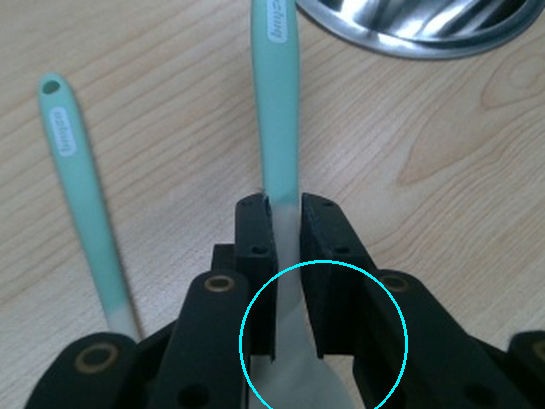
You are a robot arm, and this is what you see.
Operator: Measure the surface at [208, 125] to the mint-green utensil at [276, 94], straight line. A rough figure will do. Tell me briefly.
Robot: Just about 58 millimetres.
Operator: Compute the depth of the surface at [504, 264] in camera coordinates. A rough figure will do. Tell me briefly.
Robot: The surface at [504, 264] sits about 147 millimetres away.
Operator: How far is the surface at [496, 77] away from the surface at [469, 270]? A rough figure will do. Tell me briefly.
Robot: Estimated: 93 millimetres.
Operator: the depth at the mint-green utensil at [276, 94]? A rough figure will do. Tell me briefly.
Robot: Looks like 108 millimetres.
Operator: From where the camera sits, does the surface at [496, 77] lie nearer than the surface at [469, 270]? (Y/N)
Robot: N
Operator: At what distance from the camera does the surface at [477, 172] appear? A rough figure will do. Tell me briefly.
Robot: Estimated at 159 millimetres.
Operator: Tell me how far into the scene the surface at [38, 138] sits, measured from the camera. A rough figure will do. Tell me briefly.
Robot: Close to 151 millimetres.
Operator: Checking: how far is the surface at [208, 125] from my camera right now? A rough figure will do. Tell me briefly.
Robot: It's about 159 millimetres away.
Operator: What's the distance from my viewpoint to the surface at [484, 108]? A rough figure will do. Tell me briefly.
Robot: About 171 millimetres from the camera.
